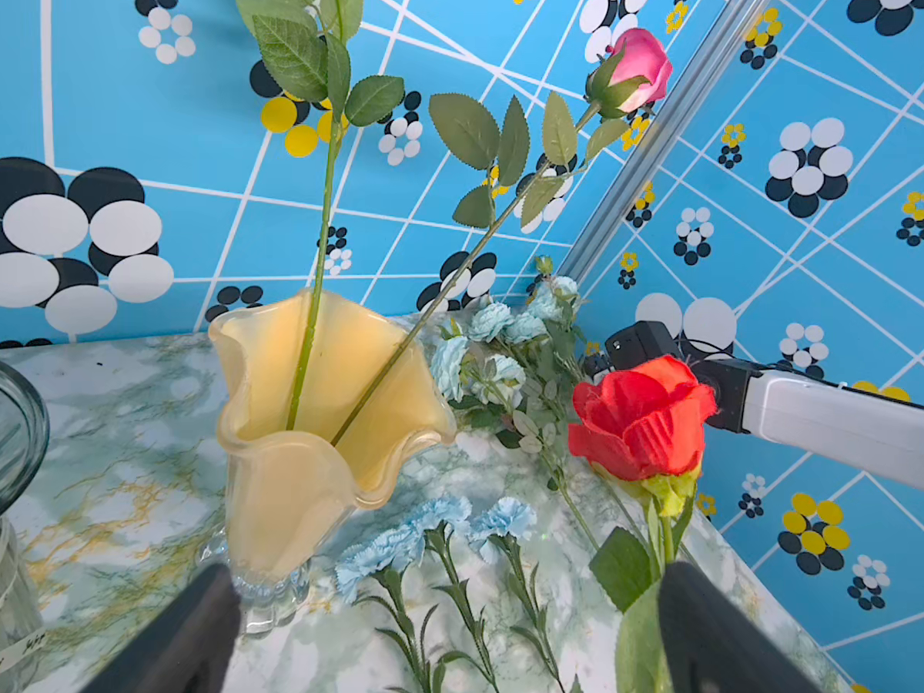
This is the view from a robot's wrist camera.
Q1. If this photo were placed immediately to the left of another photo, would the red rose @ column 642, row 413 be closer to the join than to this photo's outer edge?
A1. yes

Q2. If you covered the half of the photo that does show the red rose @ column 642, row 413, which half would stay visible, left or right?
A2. left

